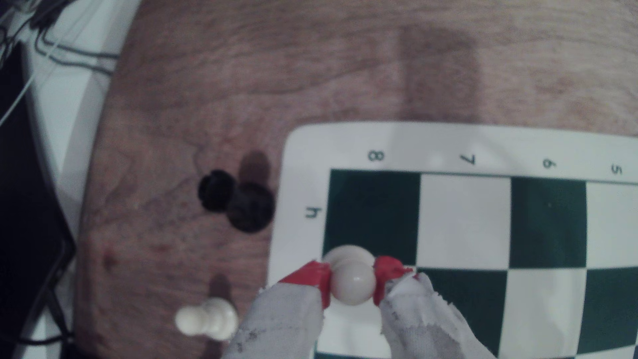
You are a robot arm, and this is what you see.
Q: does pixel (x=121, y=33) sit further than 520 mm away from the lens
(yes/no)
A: no
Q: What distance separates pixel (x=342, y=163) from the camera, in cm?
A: 17.2 cm
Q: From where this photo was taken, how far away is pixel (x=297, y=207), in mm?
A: 171 mm
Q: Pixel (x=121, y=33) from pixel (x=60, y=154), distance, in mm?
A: 99 mm
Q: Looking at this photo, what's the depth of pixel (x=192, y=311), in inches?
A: 5.6 in
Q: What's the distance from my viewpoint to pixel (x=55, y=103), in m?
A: 0.244 m
